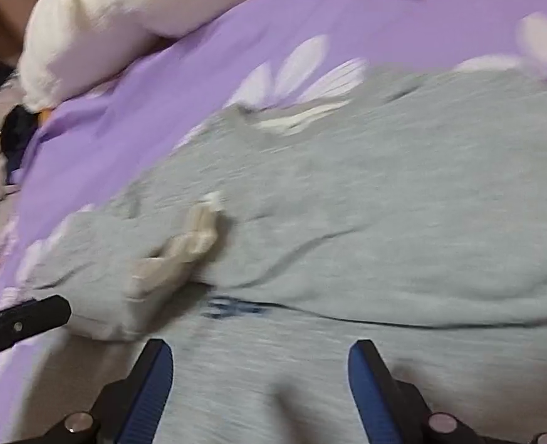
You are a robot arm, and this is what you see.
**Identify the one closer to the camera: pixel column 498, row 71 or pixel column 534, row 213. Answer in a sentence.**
Of pixel column 498, row 71 and pixel column 534, row 213, the camera is closer to pixel column 534, row 213.

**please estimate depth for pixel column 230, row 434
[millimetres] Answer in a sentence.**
The z-distance from the camera to pixel column 230, row 434 is 156 millimeters.

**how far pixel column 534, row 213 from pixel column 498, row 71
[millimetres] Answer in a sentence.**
The straight-line distance between pixel column 534, row 213 and pixel column 498, row 71 is 135 millimeters.

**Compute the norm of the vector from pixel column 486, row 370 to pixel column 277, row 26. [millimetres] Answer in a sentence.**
The distance separating pixel column 486, row 370 and pixel column 277, row 26 is roughly 409 millimeters.

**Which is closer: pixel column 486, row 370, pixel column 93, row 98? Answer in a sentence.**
Between pixel column 486, row 370 and pixel column 93, row 98, the one that comes first in depth is pixel column 486, row 370.

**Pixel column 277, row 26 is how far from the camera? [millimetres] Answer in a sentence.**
The distance from the camera to pixel column 277, row 26 is 407 millimeters.

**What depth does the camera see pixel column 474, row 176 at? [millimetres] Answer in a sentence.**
Pixel column 474, row 176 is at a depth of 170 millimeters.

